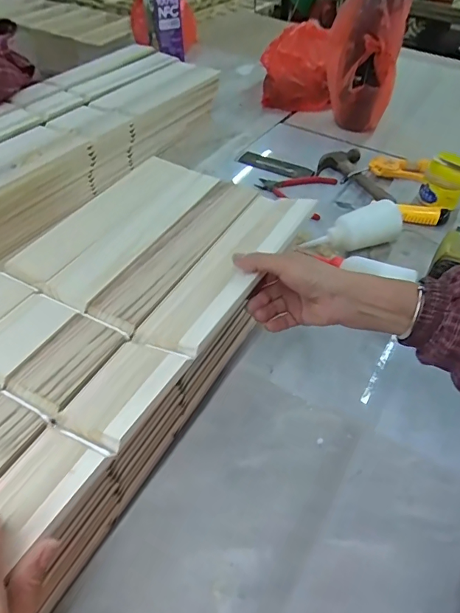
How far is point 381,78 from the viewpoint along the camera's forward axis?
0.838m

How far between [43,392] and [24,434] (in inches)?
1.46

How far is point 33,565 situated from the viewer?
26.0cm

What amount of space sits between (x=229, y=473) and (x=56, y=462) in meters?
0.173

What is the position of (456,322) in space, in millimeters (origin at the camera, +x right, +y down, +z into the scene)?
(189, 14, 346)

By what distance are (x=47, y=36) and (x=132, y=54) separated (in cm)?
60.7

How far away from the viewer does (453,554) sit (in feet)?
1.210

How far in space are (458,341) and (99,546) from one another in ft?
1.170

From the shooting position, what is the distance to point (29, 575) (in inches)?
10.12

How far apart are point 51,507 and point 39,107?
72.5 cm

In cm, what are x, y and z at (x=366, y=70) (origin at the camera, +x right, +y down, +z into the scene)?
(26.5, -45.8, 82.5)

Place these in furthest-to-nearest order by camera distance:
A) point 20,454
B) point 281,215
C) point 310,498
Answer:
point 281,215
point 310,498
point 20,454

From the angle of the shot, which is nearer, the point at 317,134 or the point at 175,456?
the point at 175,456

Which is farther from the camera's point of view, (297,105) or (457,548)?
(297,105)

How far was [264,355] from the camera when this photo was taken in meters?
0.513

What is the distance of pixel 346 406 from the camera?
1.558 ft

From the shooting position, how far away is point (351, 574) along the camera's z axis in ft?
1.190

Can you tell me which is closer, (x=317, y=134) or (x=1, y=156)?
(x=1, y=156)

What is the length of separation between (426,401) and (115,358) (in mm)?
348

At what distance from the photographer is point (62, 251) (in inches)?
19.16

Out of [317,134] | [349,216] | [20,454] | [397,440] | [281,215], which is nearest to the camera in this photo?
[20,454]

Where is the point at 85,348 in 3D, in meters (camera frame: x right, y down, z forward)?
(-0.132, 0.039, 0.398)

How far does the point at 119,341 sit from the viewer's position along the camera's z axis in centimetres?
40.5
